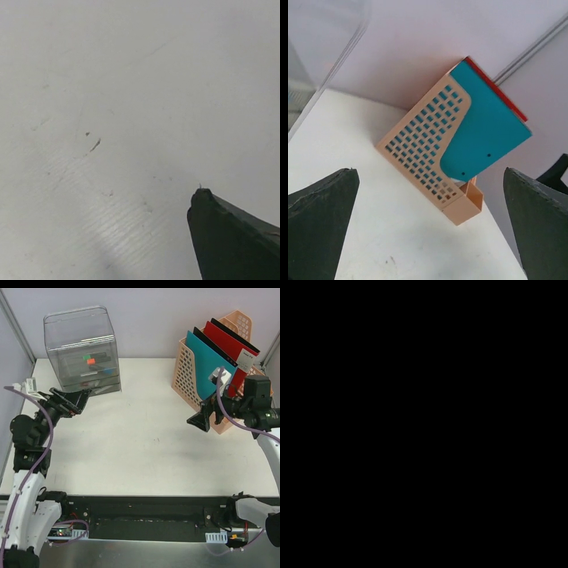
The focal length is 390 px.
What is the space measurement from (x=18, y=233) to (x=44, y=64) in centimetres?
19.9

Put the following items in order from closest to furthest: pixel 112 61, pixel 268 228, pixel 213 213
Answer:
pixel 268 228
pixel 213 213
pixel 112 61

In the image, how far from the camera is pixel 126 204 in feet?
1.302

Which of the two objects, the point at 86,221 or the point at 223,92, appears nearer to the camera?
the point at 86,221

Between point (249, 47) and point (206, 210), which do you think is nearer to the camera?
point (206, 210)

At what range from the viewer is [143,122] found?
424mm

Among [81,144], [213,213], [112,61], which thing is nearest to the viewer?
[213,213]

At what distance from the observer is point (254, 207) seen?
392mm

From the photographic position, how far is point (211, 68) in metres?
0.439

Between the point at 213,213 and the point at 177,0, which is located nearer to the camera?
the point at 213,213

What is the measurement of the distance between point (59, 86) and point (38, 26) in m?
0.088

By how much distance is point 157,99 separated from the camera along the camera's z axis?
1.412ft

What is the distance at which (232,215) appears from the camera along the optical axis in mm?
116

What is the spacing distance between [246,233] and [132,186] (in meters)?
0.301

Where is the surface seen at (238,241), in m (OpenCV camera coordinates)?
(0.026, 0.028, 0.109)

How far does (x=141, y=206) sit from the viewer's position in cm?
39.6

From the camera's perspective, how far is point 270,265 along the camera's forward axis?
92mm

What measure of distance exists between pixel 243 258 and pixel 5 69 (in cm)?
41.2

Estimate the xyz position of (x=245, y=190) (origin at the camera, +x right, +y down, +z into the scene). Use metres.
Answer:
(0.101, 0.050, 0.397)

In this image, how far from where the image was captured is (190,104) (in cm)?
42.7

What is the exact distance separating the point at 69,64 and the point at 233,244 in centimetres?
37.3

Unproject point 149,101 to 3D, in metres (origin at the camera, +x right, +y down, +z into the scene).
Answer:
(0.009, -0.042, 0.430)

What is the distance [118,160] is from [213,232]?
28.8 centimetres
